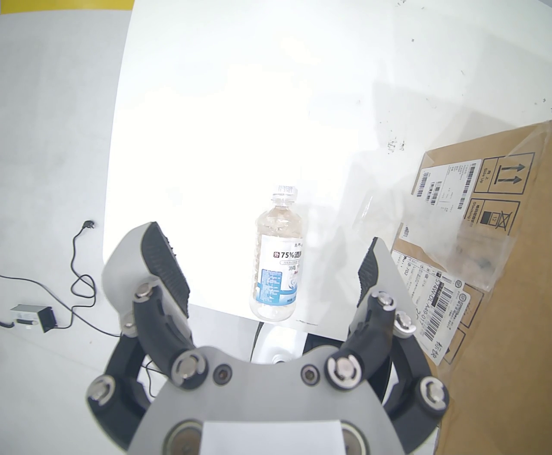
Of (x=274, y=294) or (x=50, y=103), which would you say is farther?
(x=50, y=103)

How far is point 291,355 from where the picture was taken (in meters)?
0.664

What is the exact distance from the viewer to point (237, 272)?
0.331m

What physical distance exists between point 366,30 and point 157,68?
11.63 inches

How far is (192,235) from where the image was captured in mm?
325

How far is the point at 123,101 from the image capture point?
29.3cm

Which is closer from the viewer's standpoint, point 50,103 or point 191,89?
point 191,89

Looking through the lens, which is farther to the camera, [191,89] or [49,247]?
[49,247]

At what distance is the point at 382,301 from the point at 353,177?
9.63 inches

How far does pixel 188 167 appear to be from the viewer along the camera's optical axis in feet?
1.005

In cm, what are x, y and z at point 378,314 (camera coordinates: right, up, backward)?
(4.6, -3.4, -8.4)

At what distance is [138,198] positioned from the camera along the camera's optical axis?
319 millimetres

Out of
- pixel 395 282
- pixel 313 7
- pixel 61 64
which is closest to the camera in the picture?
pixel 395 282

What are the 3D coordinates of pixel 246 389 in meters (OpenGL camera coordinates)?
(-0.006, -0.042, -0.053)

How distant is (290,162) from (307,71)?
12.2cm

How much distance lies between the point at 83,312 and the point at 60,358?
418 mm

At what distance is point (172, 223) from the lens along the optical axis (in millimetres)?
324

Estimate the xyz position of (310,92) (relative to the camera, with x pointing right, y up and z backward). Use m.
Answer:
(0.057, 0.190, -0.277)

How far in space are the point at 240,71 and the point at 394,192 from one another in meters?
0.277

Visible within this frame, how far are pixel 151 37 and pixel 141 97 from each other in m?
0.085

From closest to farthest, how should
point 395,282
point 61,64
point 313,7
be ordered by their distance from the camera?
point 395,282 < point 313,7 < point 61,64

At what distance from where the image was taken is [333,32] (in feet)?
0.855

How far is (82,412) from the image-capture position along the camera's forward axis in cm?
119.0
